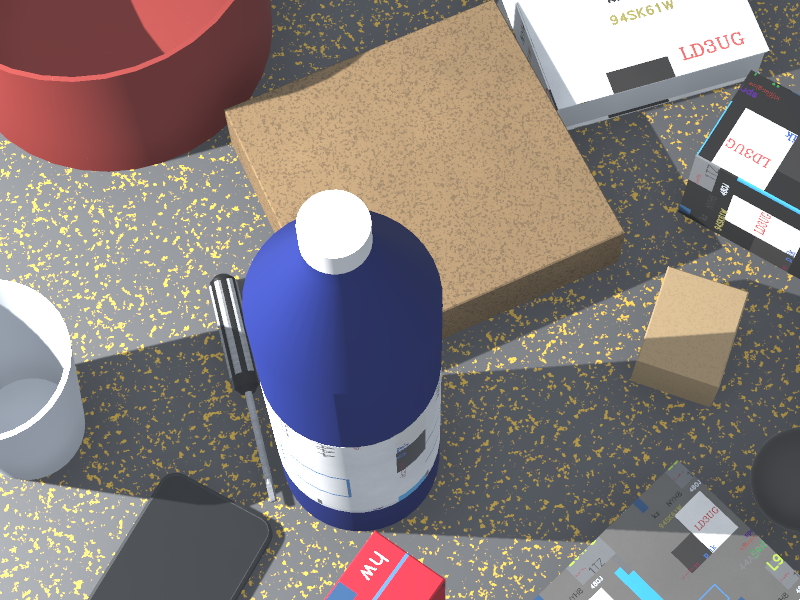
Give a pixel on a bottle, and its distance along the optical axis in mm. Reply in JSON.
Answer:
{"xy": [349, 360], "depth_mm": 733}

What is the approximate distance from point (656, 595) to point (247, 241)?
31.5 cm

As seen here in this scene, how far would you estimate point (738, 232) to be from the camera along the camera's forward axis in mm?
1007

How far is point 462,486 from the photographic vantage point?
96.9cm

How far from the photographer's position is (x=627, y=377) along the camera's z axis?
992mm

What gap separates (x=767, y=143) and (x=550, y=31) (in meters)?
0.16

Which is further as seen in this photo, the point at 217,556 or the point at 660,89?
the point at 660,89

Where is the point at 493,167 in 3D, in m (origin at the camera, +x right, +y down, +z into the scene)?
(0.053, -0.076, 0.995)

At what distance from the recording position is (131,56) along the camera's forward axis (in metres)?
1.07

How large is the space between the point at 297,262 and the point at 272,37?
0.40 meters

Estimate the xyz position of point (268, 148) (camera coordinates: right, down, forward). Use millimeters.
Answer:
(-76, -87, 1001)

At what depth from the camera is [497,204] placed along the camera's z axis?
98.6cm

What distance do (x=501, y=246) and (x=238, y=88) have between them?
0.19 m

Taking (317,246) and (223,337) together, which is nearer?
(317,246)

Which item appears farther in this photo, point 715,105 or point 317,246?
point 715,105

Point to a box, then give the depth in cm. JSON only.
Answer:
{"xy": [689, 336], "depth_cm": 96.3}

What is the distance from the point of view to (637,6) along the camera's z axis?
3.436ft

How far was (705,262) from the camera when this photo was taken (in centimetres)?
101.8

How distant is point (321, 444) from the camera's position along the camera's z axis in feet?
2.68
